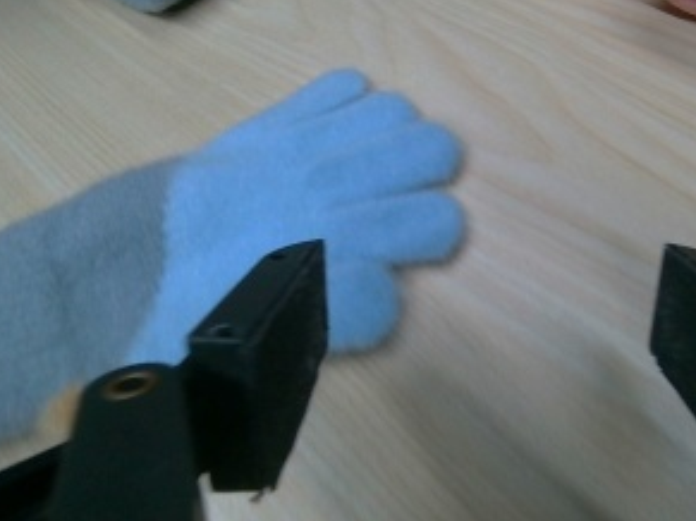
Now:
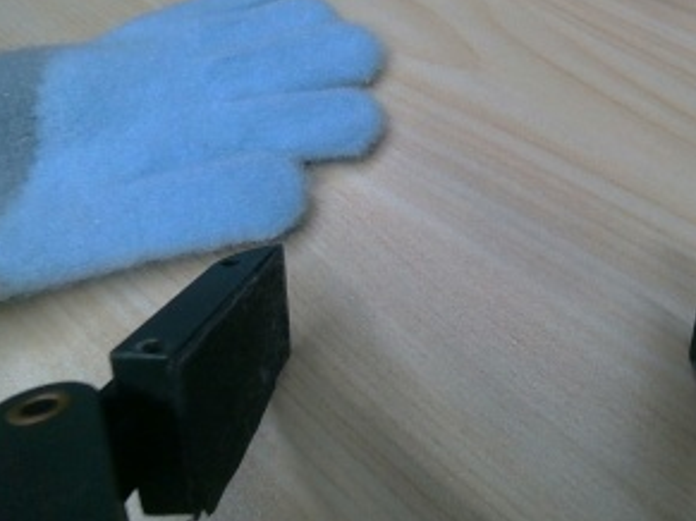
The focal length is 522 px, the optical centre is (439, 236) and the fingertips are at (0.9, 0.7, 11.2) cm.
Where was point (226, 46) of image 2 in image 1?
[319, 153]
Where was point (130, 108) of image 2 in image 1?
[240, 221]
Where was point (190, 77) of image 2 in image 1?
[290, 187]
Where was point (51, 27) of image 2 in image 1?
[165, 128]
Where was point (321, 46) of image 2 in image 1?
[404, 148]
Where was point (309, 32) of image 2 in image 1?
[392, 133]
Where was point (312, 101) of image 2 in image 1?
[399, 207]
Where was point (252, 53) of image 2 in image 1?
[343, 159]
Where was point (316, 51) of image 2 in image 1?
[400, 154]
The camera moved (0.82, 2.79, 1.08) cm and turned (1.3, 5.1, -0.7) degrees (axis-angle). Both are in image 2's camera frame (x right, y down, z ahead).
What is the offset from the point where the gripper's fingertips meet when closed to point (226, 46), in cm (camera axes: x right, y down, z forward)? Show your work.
Same point in image 1: (319, 153)
Lens distortion: small
Corrected for the turn = (319, 153) rotated by (-1.3, -5.1, 0.7) degrees = (270, 161)
Shift in y = 161 - 46 = 115 px
Pixels from centre = 161 - 236 = -75 px
Depth = (focal length * move down - pixels from centre * move ahead) / shift = (522 * 2.79 - (-75) * 1.08) / 115 = (1456.38 - (-81)) / 115 = 1537.38 / 115 = 13.4 cm
Right of the camera = (x - centre x) * depth / focal length = (226 - 439) * 13.4 / 522 = -5.5 cm
Down from the camera = (y - centre y) * depth / focal length = (46 - 236) * 13.4 / 522 = -4.9 cm
Offset = (right, down, depth) - fingertips = (-5.5, -4.9, 13.4) - (0.9, 0.7, 11.2) = (-6.4, -5.6, 2.2) cm
Would closing now pinch that exact spot? no
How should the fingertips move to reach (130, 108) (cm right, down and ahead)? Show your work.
Same point in image 1: (240, 221)
Lens distortion: small
Corrected for the turn = (240, 221) rotated by (-1.3, -5.1, 0.7) degrees = (185, 230)
Shift in y = 230 - 108 = 122 px
Pixels from centre = 230 - 236 = -6 px
Depth = (focal length * move down - pixels from centre * move ahead) / shift = (522 * 2.79 - (-6) * 1.08) / 122 = (1456.38 - (-6.48)) / 122 = 1462.86 / 122 = 12.0 cm
Right of the camera = (x - centre x) * depth / focal length = (130 - 439) * 12.0 / 522 = -7.1 cm
Down from the camera = (y - centre y) * depth / focal length = (108 - 236) * 12.0 / 522 = -2.9 cm
Offset = (right, down, depth) - fingertips = (-7.1, -2.9, 12.0) - (0.9, 0.7, 11.2) = (-8.0, -3.6, 0.8) cm
Would closing now pinch that exact spot? no
